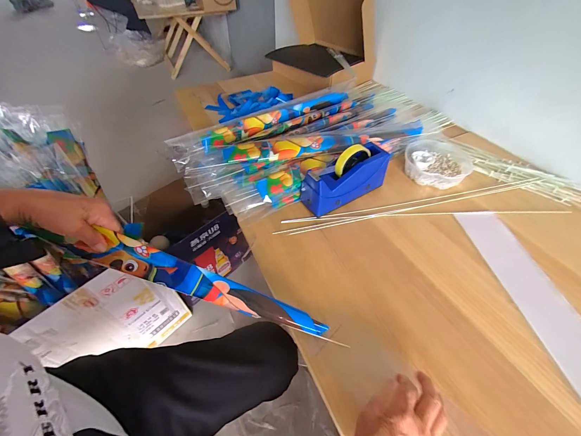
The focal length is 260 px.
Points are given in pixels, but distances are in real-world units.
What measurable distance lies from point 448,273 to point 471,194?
245mm

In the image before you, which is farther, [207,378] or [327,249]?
[327,249]

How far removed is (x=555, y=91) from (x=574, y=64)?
0.445 feet

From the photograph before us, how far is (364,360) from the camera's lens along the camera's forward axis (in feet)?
1.268

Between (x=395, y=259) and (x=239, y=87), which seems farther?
(x=239, y=87)

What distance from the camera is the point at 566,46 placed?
133.4 cm

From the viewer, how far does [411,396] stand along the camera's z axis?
296 millimetres

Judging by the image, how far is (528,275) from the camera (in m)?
0.483

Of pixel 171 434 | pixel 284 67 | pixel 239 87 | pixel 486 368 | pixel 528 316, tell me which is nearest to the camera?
pixel 171 434

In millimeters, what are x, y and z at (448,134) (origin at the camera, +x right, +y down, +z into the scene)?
(488, -257, 791)

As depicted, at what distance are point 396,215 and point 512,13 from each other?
1468mm

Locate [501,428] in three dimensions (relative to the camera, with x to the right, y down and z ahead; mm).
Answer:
(272, 271, 331)

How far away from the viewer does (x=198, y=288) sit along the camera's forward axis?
0.381 meters

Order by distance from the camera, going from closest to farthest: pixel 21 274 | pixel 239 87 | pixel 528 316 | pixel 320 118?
pixel 528 316 < pixel 21 274 < pixel 320 118 < pixel 239 87

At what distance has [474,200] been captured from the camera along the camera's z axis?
0.600 m

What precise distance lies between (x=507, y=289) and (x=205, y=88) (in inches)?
46.29

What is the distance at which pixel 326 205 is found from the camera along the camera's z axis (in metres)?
0.560

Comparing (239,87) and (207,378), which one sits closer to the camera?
(207,378)

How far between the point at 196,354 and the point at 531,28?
197.7 centimetres

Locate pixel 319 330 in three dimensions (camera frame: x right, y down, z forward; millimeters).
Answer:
(45, 174, 399)

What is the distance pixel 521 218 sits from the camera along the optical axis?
1.847 ft

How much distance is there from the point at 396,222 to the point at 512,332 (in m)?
0.262

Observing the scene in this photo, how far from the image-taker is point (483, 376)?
0.371 m
